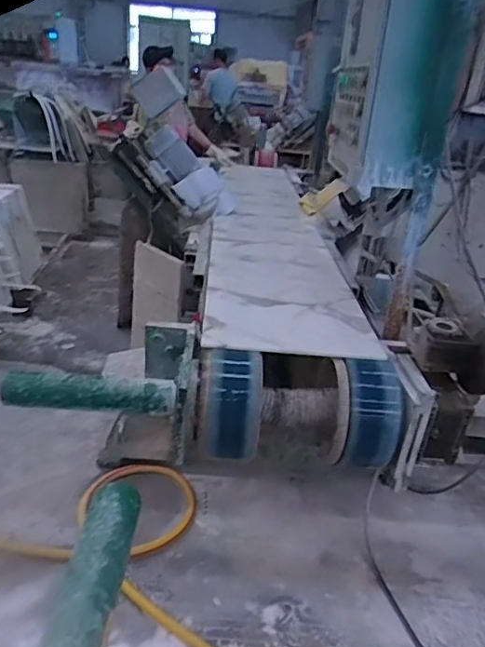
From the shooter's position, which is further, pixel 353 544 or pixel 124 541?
pixel 353 544

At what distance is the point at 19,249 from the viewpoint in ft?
8.601

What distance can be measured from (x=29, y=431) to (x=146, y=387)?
1.017 metres

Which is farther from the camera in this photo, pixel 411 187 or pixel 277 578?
pixel 277 578

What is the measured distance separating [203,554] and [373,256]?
3.678ft

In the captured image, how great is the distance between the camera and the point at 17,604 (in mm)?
1382

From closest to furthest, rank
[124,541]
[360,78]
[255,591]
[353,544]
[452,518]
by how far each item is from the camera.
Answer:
[124,541] → [360,78] → [255,591] → [353,544] → [452,518]

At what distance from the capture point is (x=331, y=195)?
234.7 centimetres

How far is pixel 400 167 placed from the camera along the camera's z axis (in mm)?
1278

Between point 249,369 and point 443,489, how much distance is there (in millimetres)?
1233

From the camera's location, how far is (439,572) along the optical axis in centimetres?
162.3

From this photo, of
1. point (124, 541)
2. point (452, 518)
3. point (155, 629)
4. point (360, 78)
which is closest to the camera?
point (124, 541)

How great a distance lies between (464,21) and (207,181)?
1.334 metres

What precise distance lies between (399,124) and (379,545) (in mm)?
1268

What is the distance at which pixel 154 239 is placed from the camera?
2.417 meters

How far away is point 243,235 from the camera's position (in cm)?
210.5

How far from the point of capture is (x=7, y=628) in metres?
1.326

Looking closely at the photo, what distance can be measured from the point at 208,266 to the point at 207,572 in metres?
0.951

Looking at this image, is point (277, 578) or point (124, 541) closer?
point (124, 541)

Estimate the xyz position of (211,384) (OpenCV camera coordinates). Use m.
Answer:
(-0.069, 0.138, 1.162)

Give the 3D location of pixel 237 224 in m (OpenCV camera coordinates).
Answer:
(-0.019, -0.414, 2.209)

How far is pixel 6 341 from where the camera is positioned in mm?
2444

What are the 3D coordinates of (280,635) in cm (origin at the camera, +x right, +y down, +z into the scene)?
(10.3, 84.3, 136.7)
